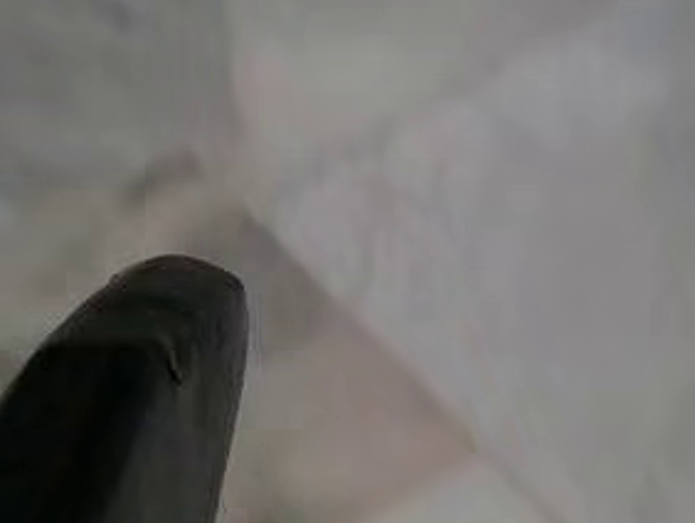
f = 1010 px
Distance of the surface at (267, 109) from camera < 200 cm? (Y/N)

Y

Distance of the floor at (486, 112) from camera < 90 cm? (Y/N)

Y

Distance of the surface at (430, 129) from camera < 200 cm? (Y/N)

Y

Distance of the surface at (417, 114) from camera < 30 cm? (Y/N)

N

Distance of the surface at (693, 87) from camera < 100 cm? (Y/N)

Y

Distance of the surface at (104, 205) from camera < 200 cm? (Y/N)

Y

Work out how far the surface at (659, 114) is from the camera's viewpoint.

61.6 cm

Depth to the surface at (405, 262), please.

68.7 cm

